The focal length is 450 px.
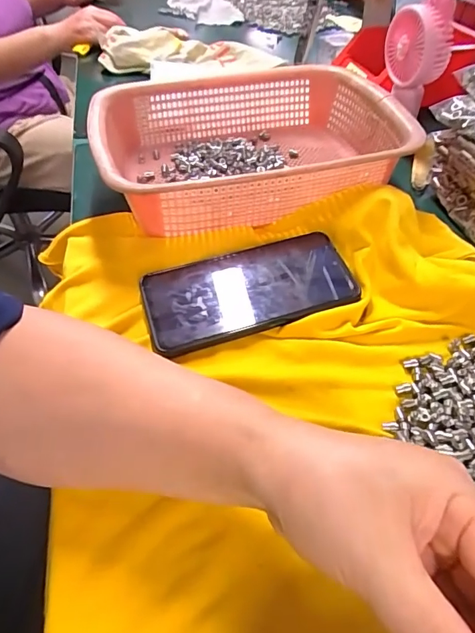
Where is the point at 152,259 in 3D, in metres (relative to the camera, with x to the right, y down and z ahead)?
(-0.072, -0.049, 0.380)

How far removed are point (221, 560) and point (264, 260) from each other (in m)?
0.218

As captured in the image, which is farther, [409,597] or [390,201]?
[390,201]

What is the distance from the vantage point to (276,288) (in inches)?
13.79

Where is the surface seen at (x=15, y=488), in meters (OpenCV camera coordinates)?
(-0.207, 0.159, 0.435)

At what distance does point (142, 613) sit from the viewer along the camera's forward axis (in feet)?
0.738

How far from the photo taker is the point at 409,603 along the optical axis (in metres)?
0.152

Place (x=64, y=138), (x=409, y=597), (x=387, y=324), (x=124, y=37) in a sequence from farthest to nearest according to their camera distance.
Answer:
(x=64, y=138), (x=124, y=37), (x=387, y=324), (x=409, y=597)

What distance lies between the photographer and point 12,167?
0.989 metres

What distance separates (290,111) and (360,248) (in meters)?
0.256

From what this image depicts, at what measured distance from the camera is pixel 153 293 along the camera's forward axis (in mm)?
351

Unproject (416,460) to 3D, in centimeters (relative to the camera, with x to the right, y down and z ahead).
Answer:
(7.0, 5.6, 17.7)

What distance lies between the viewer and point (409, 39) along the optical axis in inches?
17.40

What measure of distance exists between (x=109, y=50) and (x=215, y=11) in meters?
0.376

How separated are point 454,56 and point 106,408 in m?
0.578

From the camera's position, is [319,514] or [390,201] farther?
[390,201]

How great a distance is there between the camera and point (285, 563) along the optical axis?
0.786ft

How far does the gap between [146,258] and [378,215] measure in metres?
0.197

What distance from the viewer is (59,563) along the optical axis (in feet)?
0.793

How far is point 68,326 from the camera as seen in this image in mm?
262

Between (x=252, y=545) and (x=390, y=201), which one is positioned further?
(x=390, y=201)

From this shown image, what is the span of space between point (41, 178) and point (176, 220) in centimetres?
80.6

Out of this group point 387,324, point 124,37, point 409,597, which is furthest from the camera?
point 124,37
